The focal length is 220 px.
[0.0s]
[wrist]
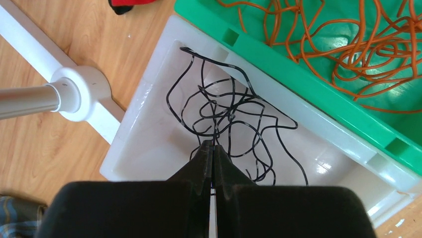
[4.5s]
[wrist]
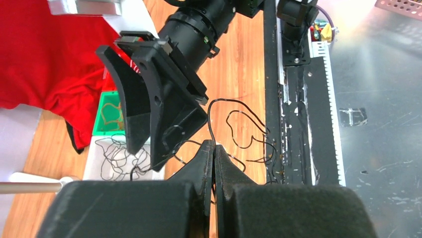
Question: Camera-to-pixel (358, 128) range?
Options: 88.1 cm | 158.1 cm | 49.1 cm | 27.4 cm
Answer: 49.1 cm

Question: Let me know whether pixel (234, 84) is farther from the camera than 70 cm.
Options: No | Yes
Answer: No

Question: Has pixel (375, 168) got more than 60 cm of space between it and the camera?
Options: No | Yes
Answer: No

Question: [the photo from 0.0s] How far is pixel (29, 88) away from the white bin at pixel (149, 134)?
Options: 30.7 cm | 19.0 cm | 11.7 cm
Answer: 11.7 cm

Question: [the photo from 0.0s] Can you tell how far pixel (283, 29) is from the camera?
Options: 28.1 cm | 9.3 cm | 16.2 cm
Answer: 16.2 cm

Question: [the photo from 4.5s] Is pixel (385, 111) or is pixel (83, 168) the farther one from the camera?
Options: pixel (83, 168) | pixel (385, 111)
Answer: pixel (83, 168)

